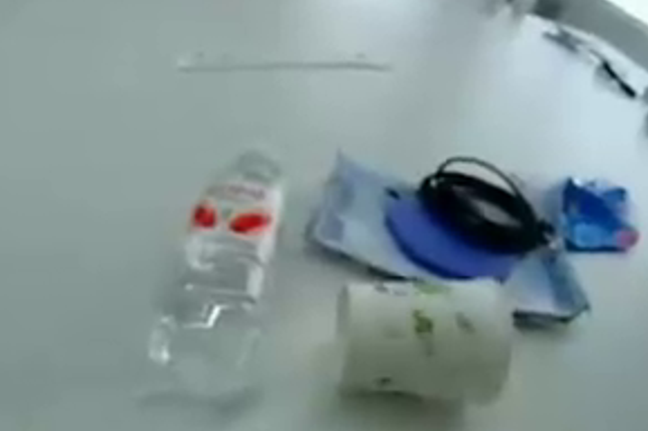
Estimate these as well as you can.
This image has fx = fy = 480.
<question>If a card slides sideways across the lens and the paper cup @ (424, 340) is still visible after the plastic bottle @ (205, 340) is hidden, which side did the card come from, right or left?
[1] left [2] right</question>
<answer>1</answer>
<question>If the paper cup @ (424, 340) were pushed directly away from the centre of the photo, which way would it move in the image, right or left?
[1] right [2] left</question>
<answer>1</answer>
